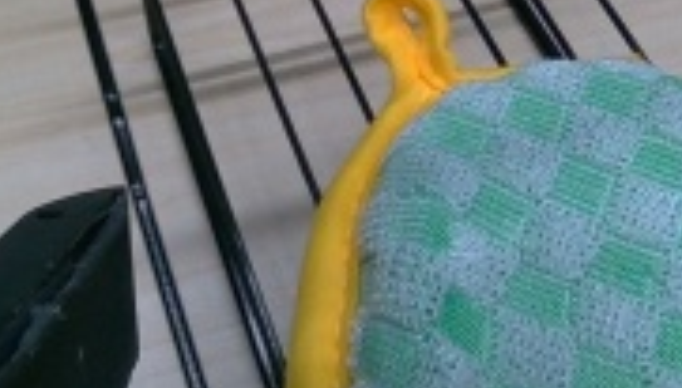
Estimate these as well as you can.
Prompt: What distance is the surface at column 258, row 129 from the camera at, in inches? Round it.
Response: ~8 inches

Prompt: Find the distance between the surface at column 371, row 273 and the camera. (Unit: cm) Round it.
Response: ~13 centimeters

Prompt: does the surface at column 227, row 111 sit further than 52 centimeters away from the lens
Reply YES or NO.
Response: NO

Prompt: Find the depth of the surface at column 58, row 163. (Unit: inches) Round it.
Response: ~8 inches

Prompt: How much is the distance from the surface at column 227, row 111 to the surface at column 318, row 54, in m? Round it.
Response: ~0.03 meters

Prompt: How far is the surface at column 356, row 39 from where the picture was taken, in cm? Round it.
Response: ~23 centimeters

